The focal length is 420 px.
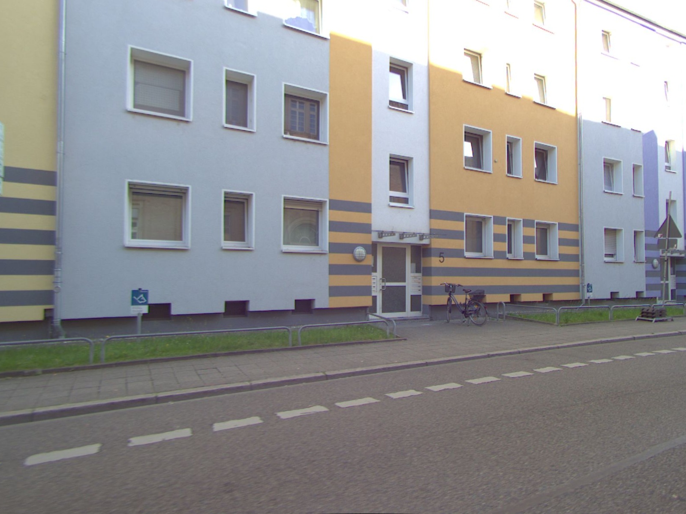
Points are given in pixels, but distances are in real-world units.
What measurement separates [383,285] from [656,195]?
1460 cm

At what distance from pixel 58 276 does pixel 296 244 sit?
5065 mm

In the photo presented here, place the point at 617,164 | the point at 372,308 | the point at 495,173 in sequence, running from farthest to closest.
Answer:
the point at 617,164
the point at 495,173
the point at 372,308

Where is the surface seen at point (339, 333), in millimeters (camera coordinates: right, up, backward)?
(-65, -1614, -9267)

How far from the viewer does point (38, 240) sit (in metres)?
8.49

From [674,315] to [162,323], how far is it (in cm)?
1540

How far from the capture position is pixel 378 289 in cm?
1232

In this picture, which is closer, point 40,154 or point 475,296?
point 40,154

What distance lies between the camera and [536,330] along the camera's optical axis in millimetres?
10189

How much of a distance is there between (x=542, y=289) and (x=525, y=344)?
7331 mm

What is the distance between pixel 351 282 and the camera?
1143 centimetres

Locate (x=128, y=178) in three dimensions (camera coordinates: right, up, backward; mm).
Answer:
(-4488, 1586, -9219)

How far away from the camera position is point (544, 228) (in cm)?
1560

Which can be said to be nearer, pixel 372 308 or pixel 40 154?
pixel 40 154

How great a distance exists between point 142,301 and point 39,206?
255 centimetres

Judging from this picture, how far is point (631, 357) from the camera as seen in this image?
7190mm

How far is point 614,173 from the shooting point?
1720 centimetres

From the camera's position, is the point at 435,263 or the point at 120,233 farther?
the point at 435,263

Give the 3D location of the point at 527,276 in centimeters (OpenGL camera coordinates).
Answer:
(659, -68, -1462)

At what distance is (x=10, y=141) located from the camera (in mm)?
8317

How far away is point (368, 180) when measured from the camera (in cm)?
1180

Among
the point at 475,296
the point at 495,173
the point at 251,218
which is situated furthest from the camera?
the point at 495,173

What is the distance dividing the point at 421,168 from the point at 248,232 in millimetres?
5599
